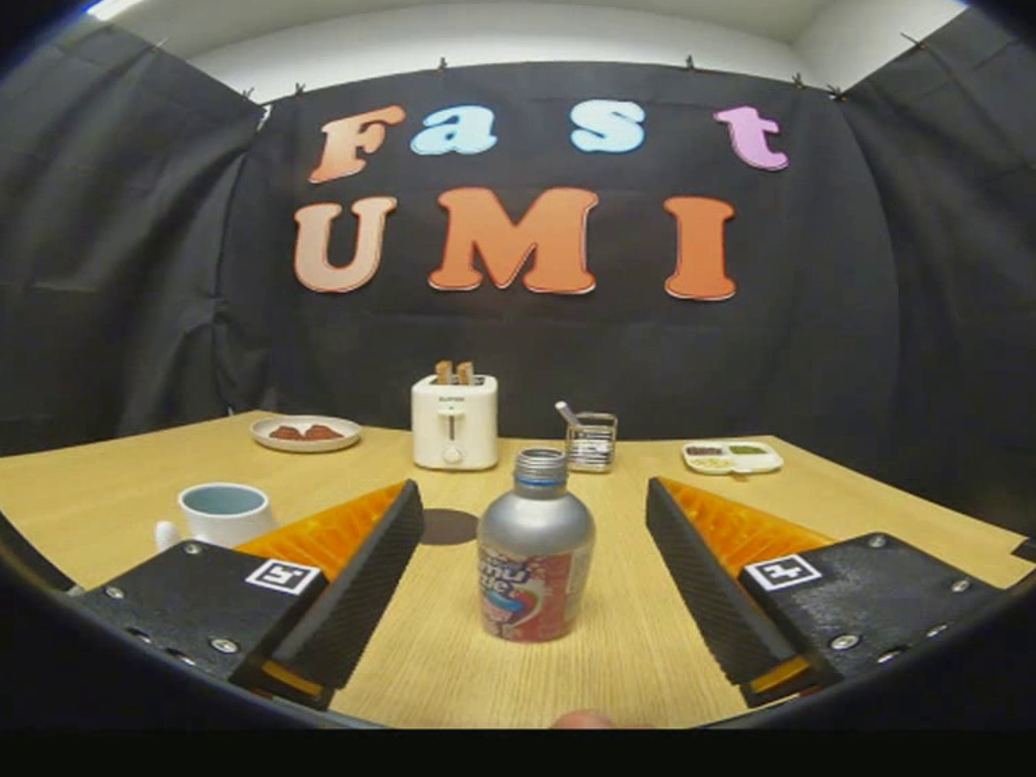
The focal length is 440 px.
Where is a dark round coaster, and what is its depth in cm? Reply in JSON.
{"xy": [448, 526], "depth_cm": 44.9}
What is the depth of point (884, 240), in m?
0.81
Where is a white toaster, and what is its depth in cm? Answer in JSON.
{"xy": [455, 421], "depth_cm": 66.4}
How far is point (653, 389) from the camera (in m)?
0.88
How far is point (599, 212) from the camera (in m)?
0.91
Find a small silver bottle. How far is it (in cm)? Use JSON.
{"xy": [534, 551], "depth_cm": 22.4}
